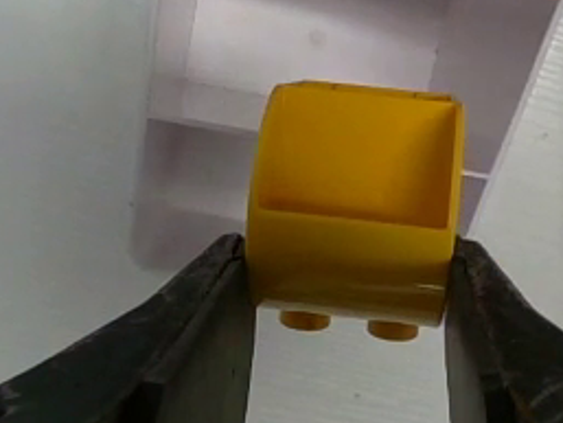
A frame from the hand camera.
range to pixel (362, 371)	0.339 meters.
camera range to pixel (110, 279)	0.326 meters.
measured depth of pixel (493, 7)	0.246 meters.
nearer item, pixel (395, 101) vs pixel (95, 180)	Pixel (395, 101).
